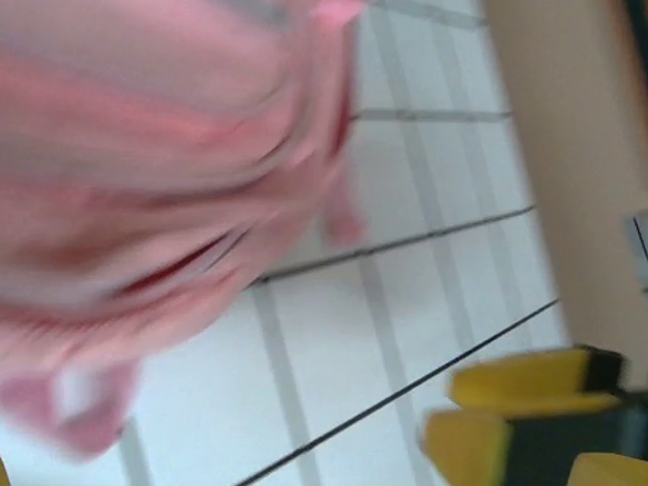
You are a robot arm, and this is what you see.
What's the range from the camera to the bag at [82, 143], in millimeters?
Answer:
About 190 mm.
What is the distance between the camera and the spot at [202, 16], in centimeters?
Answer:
About 23.7 cm.
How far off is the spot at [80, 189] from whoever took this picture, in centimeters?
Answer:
About 18.8 cm.
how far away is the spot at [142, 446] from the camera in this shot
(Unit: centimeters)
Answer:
About 24.7 cm.
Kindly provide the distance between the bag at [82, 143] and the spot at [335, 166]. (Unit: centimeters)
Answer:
About 15.3 cm.
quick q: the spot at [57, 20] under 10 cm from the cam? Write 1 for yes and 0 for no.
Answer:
0
